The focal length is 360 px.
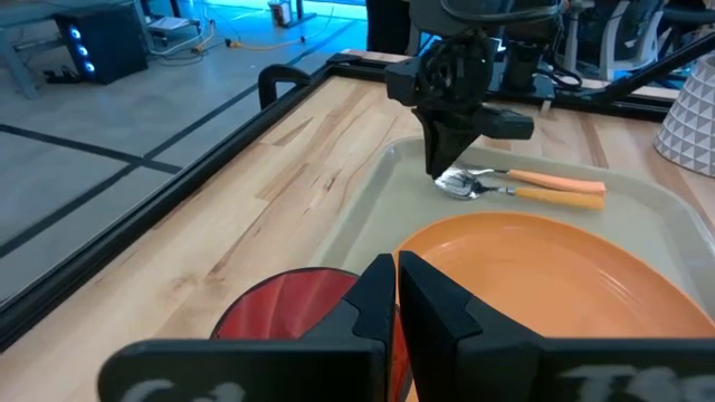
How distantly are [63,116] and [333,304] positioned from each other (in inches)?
123.90

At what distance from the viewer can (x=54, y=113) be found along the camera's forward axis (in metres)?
2.520

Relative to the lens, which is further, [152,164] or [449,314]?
[152,164]

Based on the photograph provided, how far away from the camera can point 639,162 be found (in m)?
0.512

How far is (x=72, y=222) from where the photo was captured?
1.630m

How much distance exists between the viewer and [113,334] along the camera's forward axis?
0.283 meters

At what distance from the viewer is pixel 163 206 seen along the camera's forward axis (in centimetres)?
39.9

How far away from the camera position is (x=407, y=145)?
0.502m

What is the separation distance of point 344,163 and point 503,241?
231 millimetres

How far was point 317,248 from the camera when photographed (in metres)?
0.365

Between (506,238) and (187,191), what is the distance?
358 millimetres

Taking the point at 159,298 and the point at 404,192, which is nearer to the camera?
the point at 159,298

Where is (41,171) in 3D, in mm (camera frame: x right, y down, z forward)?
(-1738, -181, 1950)

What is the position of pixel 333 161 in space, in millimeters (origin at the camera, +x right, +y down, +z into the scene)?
(-38, -59, 495)

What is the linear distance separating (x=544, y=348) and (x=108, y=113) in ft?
10.277

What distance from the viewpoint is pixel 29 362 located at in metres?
0.264

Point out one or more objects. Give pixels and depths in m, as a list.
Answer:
- cup (284, 313): 0.173 m

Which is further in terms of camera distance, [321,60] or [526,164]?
[321,60]
